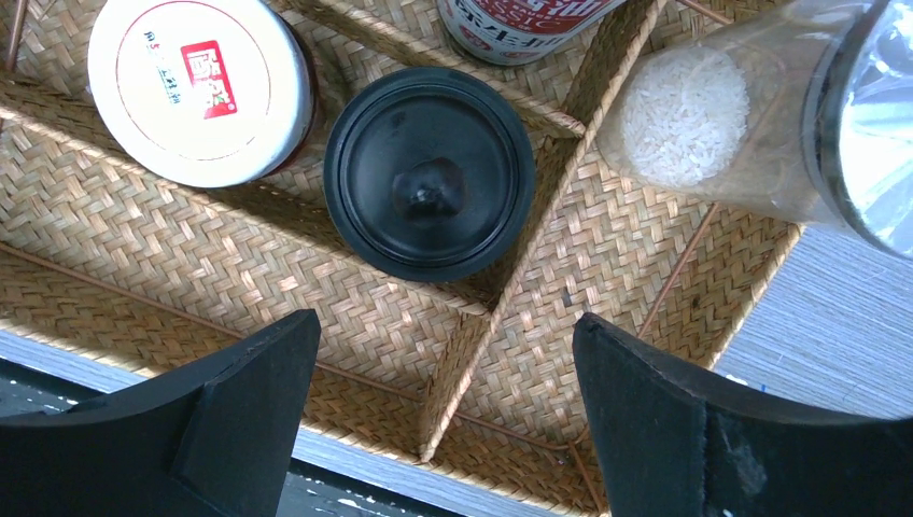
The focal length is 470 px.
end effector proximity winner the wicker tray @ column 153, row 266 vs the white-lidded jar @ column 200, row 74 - The white-lidded jar
